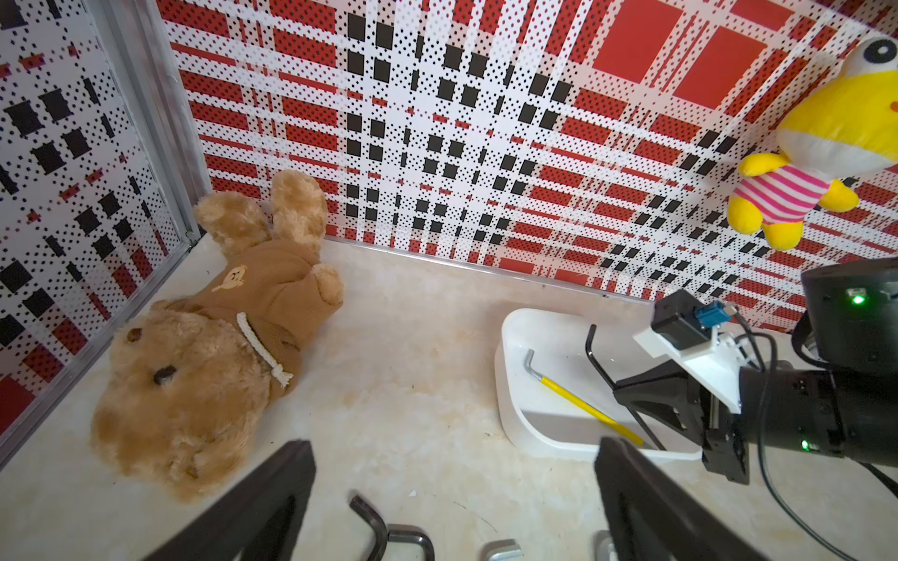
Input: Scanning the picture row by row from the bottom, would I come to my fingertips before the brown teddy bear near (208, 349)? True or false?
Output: true
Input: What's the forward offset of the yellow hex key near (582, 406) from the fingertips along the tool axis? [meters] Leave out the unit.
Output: 0.235
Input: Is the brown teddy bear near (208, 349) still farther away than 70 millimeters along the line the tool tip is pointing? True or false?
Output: true
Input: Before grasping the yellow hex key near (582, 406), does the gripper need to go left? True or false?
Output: false
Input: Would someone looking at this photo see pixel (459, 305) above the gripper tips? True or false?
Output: true
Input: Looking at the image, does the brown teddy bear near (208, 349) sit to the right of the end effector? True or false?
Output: false
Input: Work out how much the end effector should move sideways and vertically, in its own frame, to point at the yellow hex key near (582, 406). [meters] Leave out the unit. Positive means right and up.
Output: [0.171, -0.240]
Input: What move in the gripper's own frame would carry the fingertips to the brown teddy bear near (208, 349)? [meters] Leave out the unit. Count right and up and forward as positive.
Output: [-0.195, -0.074, 0.137]
